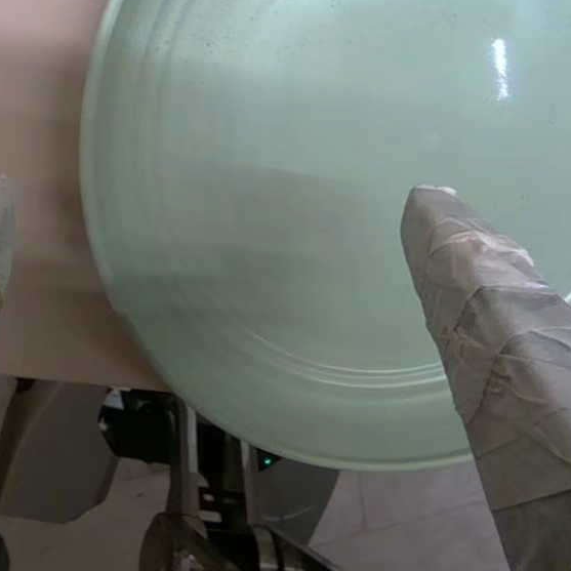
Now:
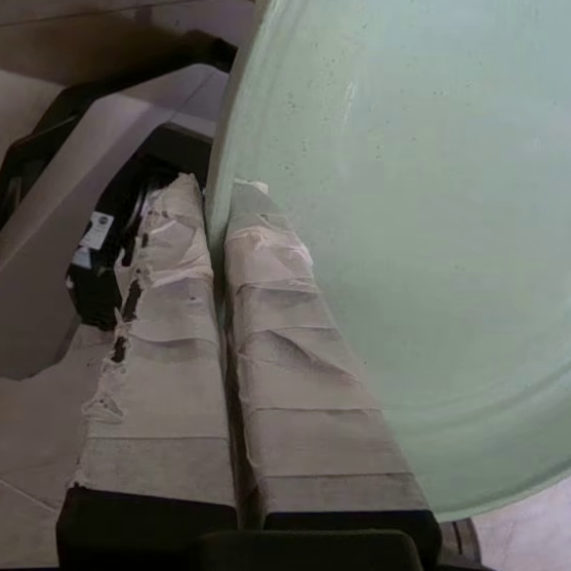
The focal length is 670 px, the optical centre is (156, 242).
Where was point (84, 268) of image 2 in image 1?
[117, 408]
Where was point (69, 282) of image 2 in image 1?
[102, 424]
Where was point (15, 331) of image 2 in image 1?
[57, 476]
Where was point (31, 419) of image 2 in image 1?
[88, 553]
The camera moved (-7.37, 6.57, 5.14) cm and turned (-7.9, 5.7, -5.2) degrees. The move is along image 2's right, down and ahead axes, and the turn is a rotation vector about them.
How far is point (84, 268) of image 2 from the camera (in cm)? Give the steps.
Match in image 1: (117, 408)
Lens distortion: small
Without the rotation = (117, 408) rotated by (7.9, -5.7, 5.2) degrees = (41, 307)
Disparity in x = 41 - 84 = -43 px
Pixels from centre = 41 - 156 = -115 px
Depth = (focal length · move right - pixels from centre · move ahead) / disparity = (670 · (-7.37) - (-115) · 5.14) / (-43) = (-4937.9 - (-591.1)) / (-43) = -4346.8 / (-43) = 101.1 cm
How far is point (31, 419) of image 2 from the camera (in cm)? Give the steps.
Match in image 1: (88, 553)
Lens distortion: small
Without the rotation = (88, 553) rotated by (7.9, -5.7, 5.2) degrees = (2, 441)
Disparity in x = 2 - 31 = -29 px
Pixels from centre = 2 - 156 = -154 px
Depth = (focal length · move right - pixels from centre · move ahead) / disparity = (670 · (-7.37) - (-154) · 5.14) / (-29) = (-4937.9 - (-791.56)) / (-29) = -4146.34 / (-29) = 143.0 cm
